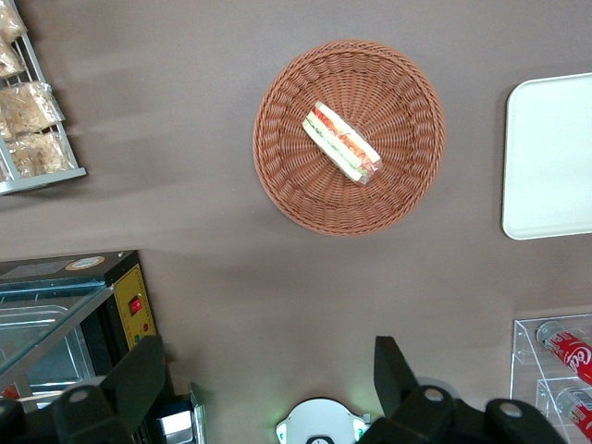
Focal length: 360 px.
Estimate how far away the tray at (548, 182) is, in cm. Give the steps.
Actual size ~ 26.5 cm
Edges: (547, 79), (547, 236)
Size in pixels = 236 - 79 = 157 px
Depth = focal length * actual size / size in pixels = 360 * 26.5 / 157 = 60.8 cm
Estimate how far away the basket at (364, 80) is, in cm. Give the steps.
Actual size ~ 29.1 cm
Edges: (349, 40), (349, 235)
Size in pixels = 235 - 40 = 195 px
Depth = focal length * actual size / size in pixels = 360 * 29.1 / 195 = 53.7 cm
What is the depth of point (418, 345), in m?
0.710
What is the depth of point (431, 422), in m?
0.092
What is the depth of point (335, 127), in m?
0.520
